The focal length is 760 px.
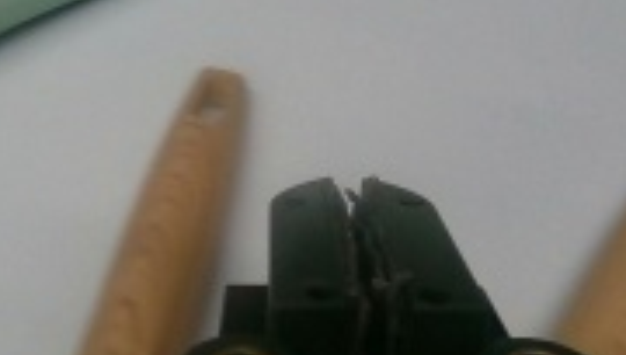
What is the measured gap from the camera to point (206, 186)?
0.199 metres

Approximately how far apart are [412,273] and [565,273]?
130 millimetres

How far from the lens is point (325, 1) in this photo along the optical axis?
0.272 metres

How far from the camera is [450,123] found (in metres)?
0.235

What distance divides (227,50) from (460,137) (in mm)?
84

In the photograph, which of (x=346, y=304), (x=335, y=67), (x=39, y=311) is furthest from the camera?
(x=335, y=67)

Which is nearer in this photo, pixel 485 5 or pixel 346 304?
pixel 346 304

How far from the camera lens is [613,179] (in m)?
0.220

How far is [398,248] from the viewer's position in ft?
0.297

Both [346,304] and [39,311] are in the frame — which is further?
[39,311]

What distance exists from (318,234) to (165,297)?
8.7 centimetres

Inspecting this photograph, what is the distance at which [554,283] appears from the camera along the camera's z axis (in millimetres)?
200

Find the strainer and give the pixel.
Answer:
[161, 266]

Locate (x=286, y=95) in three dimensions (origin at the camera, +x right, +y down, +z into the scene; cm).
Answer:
(-0.9, -2.6, 24.4)

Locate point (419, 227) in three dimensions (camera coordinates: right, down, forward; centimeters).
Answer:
(1.3, 0.6, 9.6)

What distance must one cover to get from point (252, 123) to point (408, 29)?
0.215ft

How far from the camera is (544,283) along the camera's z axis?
0.656 ft

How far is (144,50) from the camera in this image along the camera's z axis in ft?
0.853
